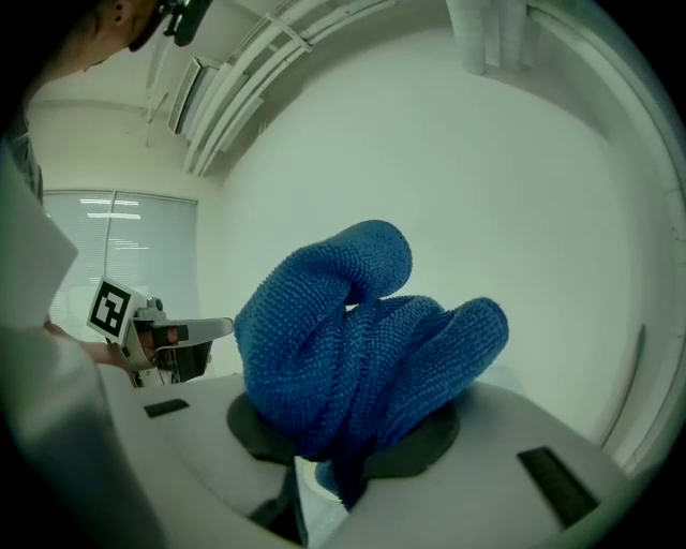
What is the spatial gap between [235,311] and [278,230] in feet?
3.153

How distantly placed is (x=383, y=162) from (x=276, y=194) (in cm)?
75.1

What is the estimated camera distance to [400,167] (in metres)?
0.559

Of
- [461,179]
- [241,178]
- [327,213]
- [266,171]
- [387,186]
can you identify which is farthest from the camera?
[241,178]

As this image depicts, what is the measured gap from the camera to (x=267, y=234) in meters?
1.037

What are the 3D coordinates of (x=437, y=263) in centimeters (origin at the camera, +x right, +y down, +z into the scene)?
(32.2, -3.8, 51.4)

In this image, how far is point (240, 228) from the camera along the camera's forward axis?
1.300 meters

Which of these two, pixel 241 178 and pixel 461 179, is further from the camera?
pixel 241 178

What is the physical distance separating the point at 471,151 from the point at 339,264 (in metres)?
0.725

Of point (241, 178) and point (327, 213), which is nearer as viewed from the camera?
point (327, 213)

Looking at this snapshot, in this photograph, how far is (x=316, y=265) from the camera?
6.3 centimetres

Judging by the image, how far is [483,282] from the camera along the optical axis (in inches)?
17.05

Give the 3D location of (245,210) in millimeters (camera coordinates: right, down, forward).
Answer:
(-874, -564, 1252)

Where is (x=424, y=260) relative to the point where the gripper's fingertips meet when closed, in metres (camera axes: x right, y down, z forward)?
(0.290, -0.104, 0.430)

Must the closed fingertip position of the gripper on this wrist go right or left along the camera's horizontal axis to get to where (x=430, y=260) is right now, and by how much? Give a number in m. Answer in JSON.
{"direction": "right", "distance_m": 0.306}

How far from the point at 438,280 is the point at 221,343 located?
1.894 metres

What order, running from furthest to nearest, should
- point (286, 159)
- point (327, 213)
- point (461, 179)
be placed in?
point (286, 159) → point (327, 213) → point (461, 179)

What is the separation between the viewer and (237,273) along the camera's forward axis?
1.321m

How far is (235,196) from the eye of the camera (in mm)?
1431

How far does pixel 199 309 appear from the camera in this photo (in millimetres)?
1530

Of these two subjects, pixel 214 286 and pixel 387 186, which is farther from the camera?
pixel 214 286

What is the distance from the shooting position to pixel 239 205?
1343mm

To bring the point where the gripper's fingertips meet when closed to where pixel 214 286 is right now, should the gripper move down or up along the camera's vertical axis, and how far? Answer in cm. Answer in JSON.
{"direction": "down", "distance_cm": 9.1}

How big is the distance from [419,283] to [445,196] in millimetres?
324

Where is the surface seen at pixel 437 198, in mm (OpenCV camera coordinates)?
(330, -268, 498)

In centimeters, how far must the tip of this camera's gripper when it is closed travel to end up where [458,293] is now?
53.9

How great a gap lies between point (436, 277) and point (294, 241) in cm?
73.4
